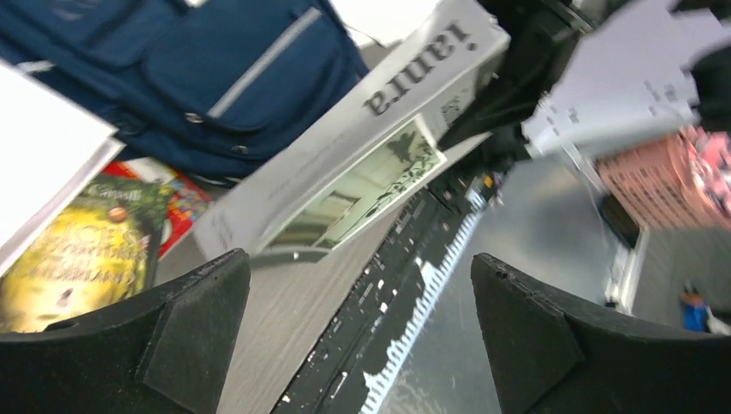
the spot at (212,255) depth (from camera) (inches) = 9.1
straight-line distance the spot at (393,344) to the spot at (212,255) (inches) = 15.0
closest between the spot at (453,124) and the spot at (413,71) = spot at (413,71)
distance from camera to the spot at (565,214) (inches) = 31.6
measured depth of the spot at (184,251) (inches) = 17.2
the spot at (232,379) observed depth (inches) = 17.2
